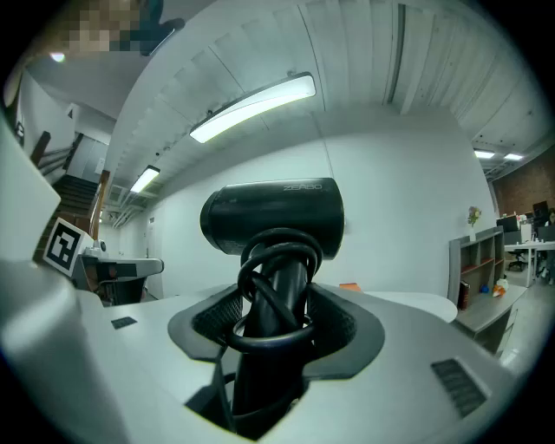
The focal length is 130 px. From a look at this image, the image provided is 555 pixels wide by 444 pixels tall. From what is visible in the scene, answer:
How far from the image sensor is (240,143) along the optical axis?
159.5 cm

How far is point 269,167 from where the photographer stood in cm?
135.6

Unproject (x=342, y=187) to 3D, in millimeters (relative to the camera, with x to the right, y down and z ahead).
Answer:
(567, -279, 1046)

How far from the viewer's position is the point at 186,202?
1865 mm

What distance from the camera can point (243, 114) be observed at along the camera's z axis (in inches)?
35.46

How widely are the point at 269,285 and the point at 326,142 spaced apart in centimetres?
144.0

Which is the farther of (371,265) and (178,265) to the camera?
(178,265)

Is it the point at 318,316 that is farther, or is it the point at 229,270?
the point at 229,270

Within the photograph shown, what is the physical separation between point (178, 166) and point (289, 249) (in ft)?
8.970

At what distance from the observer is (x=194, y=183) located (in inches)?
72.82

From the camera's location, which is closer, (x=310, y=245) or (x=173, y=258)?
(x=310, y=245)

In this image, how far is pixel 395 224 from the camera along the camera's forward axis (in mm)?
845

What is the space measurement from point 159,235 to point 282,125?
9.637 ft

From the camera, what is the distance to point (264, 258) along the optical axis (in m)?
0.088

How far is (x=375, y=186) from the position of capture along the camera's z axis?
3.085 feet

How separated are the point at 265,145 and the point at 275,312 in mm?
1659

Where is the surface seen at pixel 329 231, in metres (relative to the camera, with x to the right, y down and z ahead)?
(0.041, 0.009, 0.098)

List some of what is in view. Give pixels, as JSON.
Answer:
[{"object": "cord", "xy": [273, 299]}]
